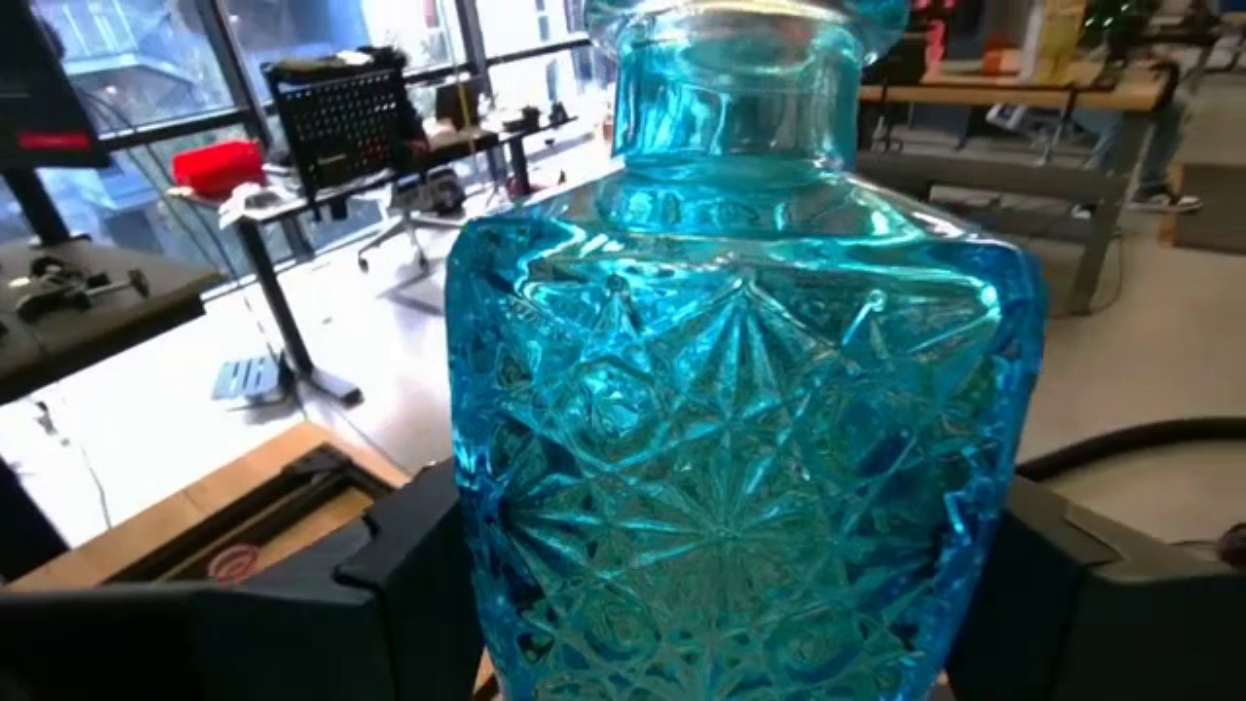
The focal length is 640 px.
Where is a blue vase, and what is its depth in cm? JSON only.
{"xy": [746, 337], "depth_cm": 6.8}
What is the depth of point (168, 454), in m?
2.247
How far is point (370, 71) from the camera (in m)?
2.146
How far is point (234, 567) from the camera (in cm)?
63.9
